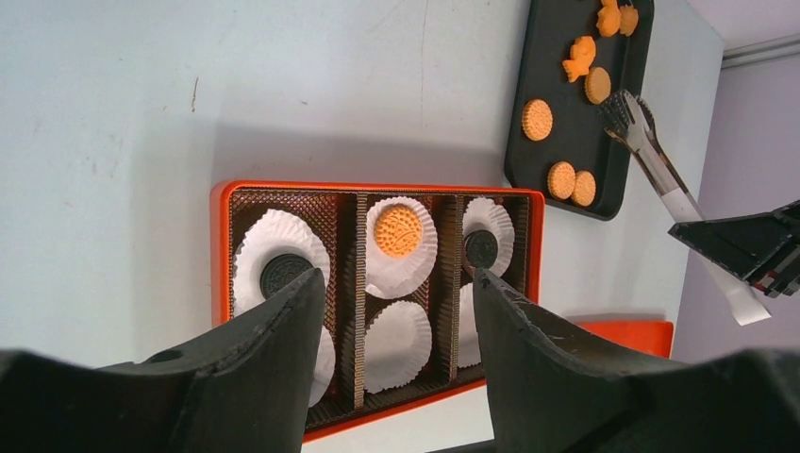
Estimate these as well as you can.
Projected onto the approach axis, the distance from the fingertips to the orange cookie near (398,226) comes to 7 inches.
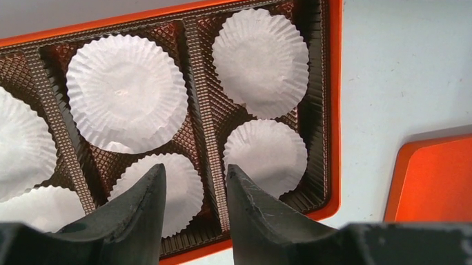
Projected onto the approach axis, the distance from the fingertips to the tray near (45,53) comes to 3 inches.
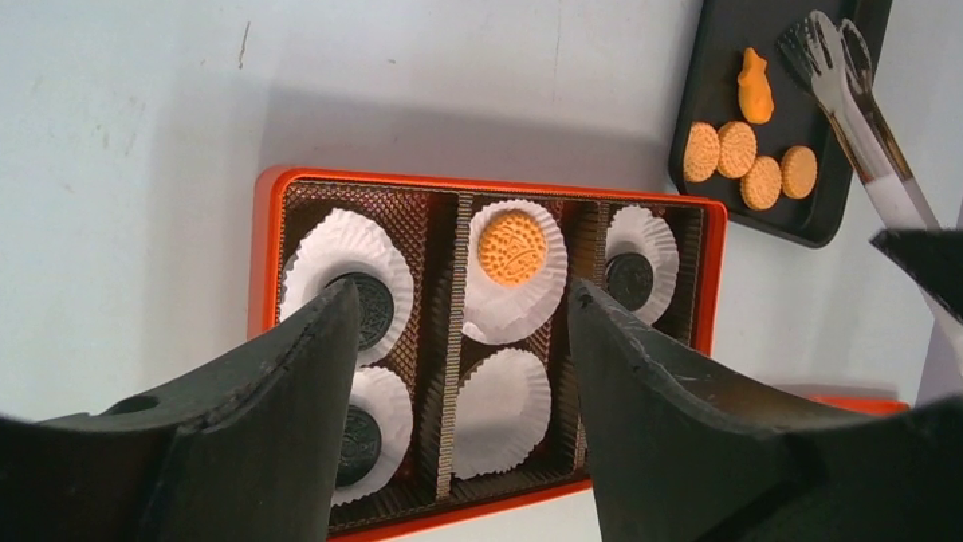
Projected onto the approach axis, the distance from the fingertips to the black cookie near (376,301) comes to 4 inches.
